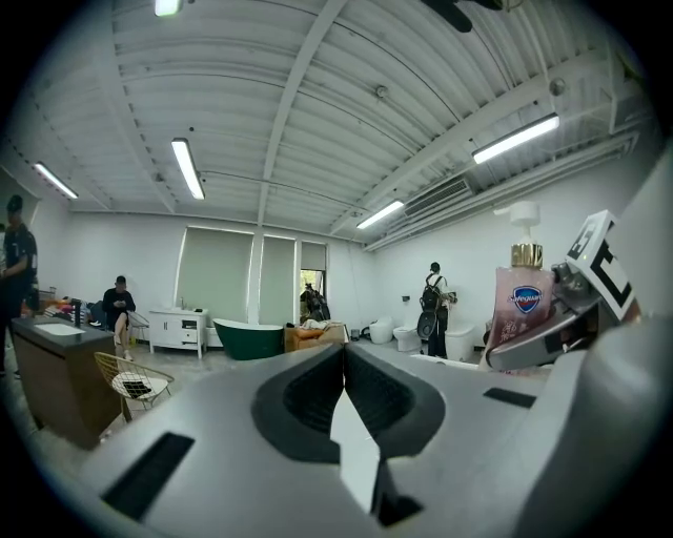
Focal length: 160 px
i need the depth for the surface at (233, 338)
Measure in m. Answer: I'd say 2.09 m.
As seen in the photo, which lies farther from the camera: the surface at (249, 318) or the surface at (407, 158)? Answer: The surface at (249, 318) is the more distant one.
What's the spatial distance between the surface at (365, 208) and the surface at (241, 288)? Measure in m. Answer: 2.85 m or so.
how far the surface at (233, 338) from the surface at (446, 173)
Measure in m. Answer: Best guess: 4.09 m.
Camera-to-surface at (446, 173) range? Measure in m. Answer: Estimated at 1.89 m.
